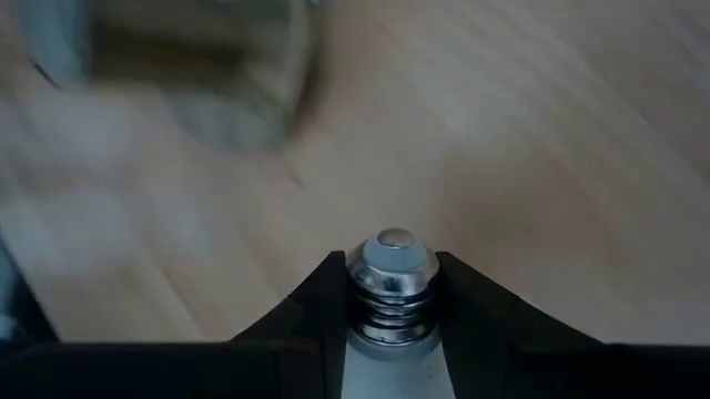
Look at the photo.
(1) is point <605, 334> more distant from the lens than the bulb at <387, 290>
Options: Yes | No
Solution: Yes
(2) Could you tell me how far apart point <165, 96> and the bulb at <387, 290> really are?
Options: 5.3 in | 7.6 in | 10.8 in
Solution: 7.6 in
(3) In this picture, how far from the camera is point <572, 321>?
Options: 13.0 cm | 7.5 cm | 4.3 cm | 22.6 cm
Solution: 13.0 cm
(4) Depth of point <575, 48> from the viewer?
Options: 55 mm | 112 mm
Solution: 112 mm
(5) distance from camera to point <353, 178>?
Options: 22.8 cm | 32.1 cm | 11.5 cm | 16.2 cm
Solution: 16.2 cm
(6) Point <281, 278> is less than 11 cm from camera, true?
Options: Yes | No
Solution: No
